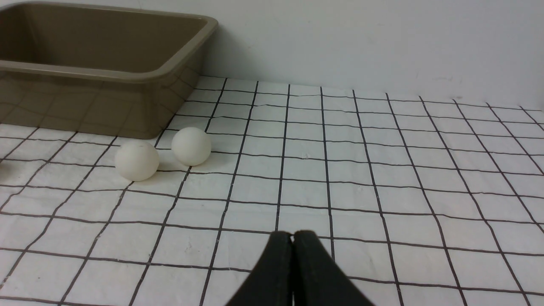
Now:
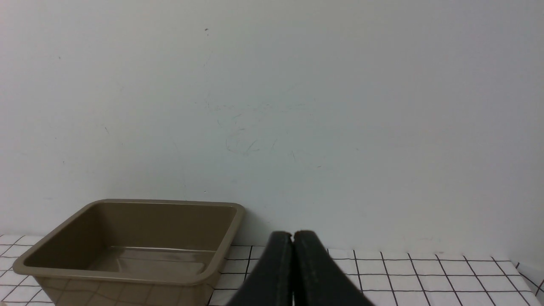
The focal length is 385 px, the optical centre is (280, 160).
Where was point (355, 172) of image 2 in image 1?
out of view
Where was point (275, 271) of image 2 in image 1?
on the gripper
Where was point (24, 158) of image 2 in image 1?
out of view
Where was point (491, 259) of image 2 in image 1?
[519, 107]
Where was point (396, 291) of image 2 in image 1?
[404, 130]
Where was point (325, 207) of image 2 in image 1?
[325, 27]
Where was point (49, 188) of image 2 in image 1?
out of view
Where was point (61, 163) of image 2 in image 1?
out of view
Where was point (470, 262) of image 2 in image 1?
[494, 108]
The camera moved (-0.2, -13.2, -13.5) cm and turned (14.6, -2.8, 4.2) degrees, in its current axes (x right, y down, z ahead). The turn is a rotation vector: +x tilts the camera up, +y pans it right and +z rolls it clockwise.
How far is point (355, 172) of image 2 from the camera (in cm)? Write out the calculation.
Same point in image 1: out of view, so can't triangulate
Estimated depth ≈ 65.8 cm
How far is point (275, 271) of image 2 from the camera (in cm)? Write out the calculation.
Same point in image 1: it moves with the camera, so can't triangulate
Estimated depth ≈ 9.0 cm
